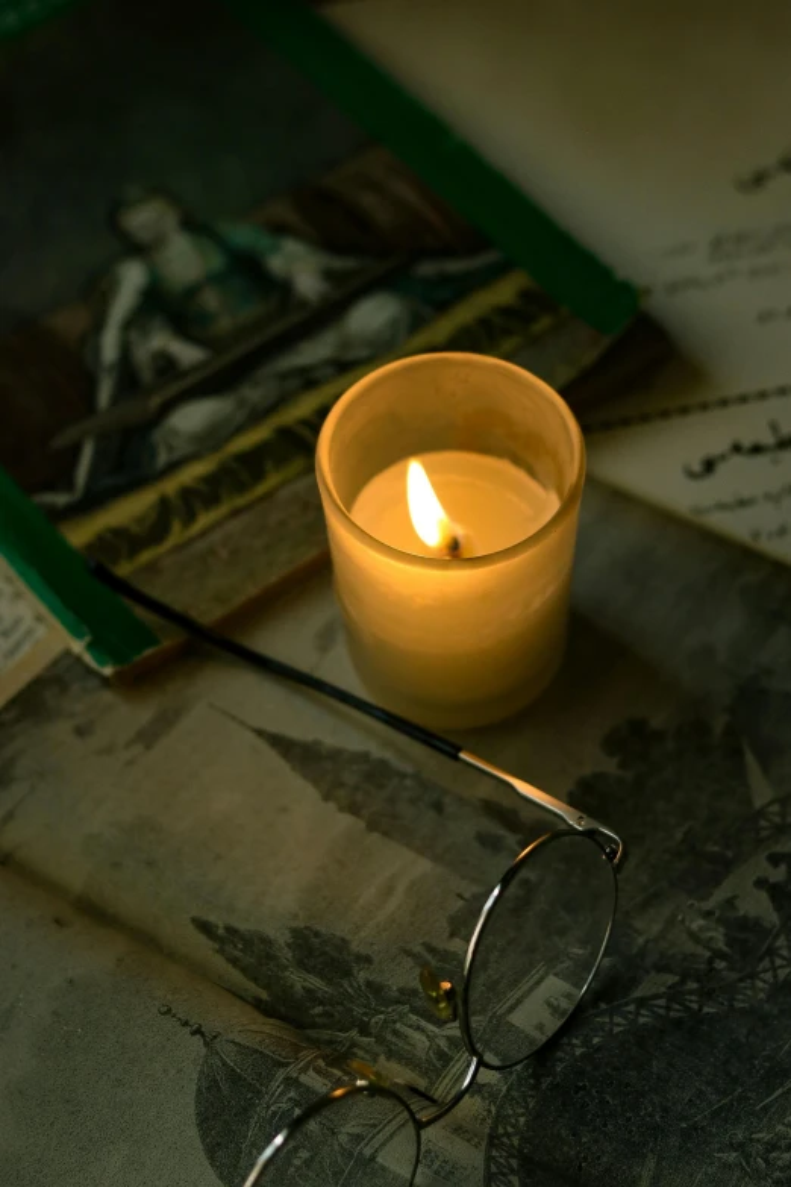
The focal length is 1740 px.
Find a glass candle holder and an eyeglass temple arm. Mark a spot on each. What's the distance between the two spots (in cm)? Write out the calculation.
Glass candle holder: at (496, 520), depth ≈ 38.5 cm
Eyeglass temple arm: at (352, 702), depth ≈ 38.2 cm
Gap across the image ≈ 5.1 cm
Depth gap = 38.5 - 38.2 = 0.3 cm
Distance = √(gap across the image² + depth gap²) = √(5.1² + 0.3²) = 5.1 cm
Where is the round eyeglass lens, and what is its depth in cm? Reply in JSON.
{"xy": [538, 948], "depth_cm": 35.6}
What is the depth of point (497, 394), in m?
0.376
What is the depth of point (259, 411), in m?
0.421
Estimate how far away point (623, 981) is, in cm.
35.3
